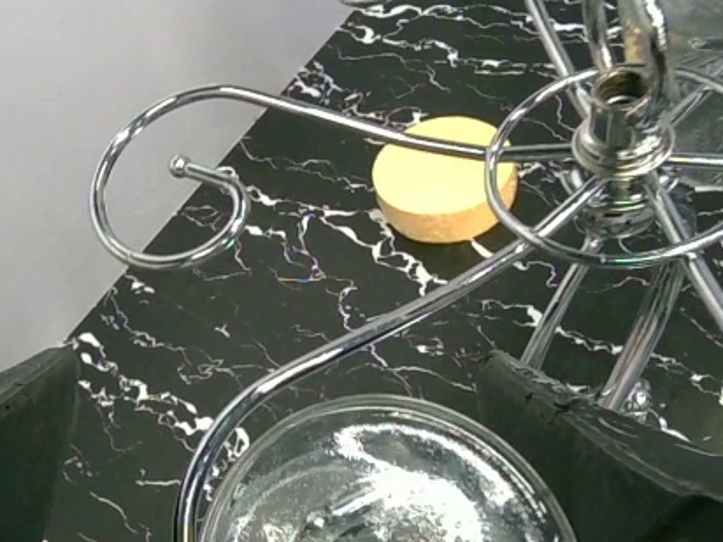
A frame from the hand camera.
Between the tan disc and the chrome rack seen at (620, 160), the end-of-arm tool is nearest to the chrome rack.
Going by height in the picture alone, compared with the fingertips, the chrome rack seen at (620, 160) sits higher.
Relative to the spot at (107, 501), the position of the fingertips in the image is higher.
